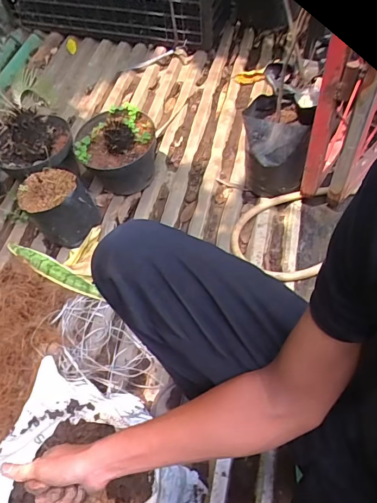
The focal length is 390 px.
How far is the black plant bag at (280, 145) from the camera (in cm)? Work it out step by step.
Opposite edges: (273, 94), (277, 196)
Real size ≈ 25.8 cm
Apparent size = √((277 − 273)² + (196 − 94)²) = 102 px
Depth = focal length × real size / apparent size = 390 × 25.8 / 102 = 98.6 cm
